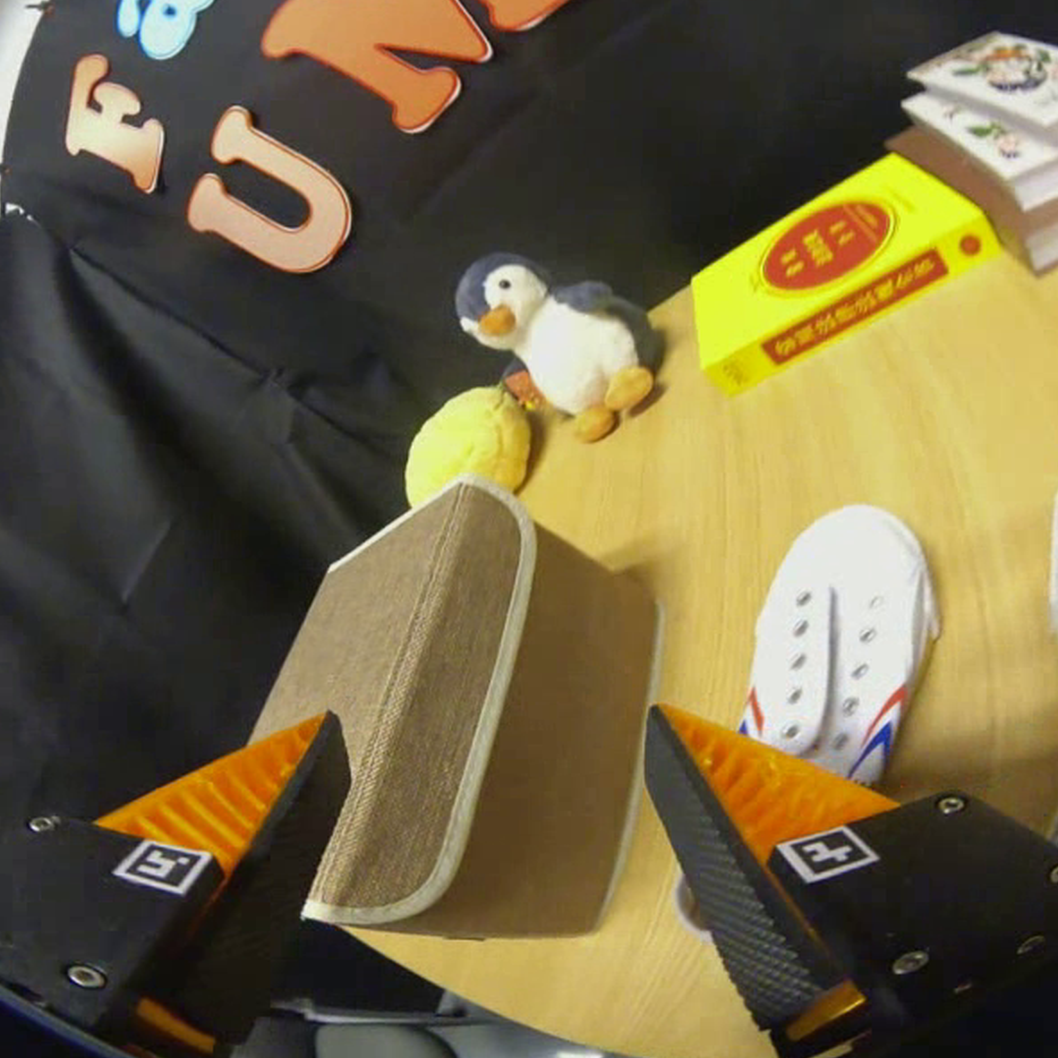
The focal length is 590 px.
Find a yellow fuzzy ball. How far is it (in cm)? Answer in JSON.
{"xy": [475, 437], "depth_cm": 63.9}
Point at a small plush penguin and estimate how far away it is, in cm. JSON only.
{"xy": [579, 335], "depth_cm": 55.6}
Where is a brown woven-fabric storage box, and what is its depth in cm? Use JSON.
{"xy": [475, 652], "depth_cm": 27.2}
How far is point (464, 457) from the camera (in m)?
0.638
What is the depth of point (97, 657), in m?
0.818
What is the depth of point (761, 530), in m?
0.354
